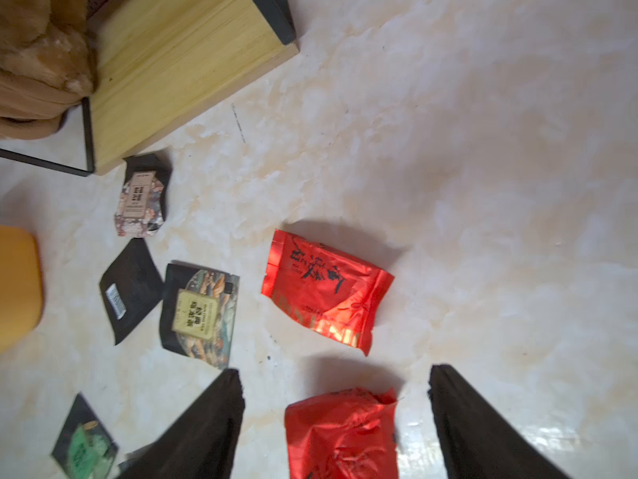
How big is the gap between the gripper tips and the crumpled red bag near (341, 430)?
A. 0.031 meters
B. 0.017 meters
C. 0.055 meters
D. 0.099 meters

D

